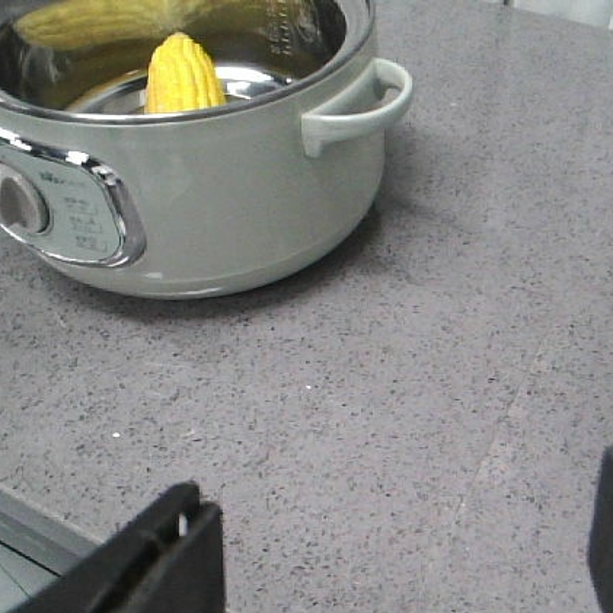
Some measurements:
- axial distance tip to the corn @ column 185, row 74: 37.2 centimeters
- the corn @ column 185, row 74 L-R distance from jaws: left: 13.1 centimeters
